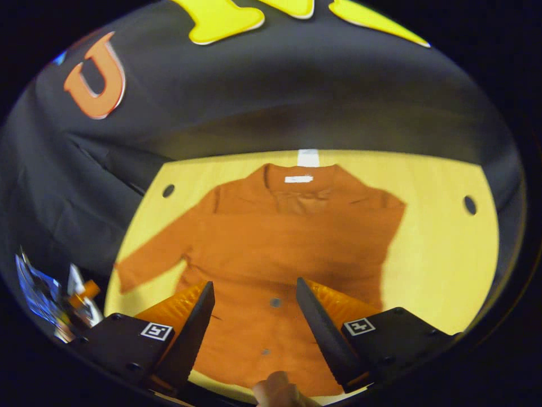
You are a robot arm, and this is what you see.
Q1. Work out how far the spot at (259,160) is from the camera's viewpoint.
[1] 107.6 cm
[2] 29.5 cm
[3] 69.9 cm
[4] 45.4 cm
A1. 4

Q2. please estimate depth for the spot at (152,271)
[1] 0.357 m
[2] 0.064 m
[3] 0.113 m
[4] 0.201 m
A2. 1

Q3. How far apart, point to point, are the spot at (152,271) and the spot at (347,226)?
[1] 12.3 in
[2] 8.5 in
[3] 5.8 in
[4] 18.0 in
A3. 4

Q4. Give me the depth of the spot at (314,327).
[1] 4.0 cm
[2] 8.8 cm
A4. 2

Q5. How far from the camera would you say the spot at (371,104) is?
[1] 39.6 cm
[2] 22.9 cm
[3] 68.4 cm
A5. 2

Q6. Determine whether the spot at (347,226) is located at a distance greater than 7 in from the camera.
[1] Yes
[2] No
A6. 1

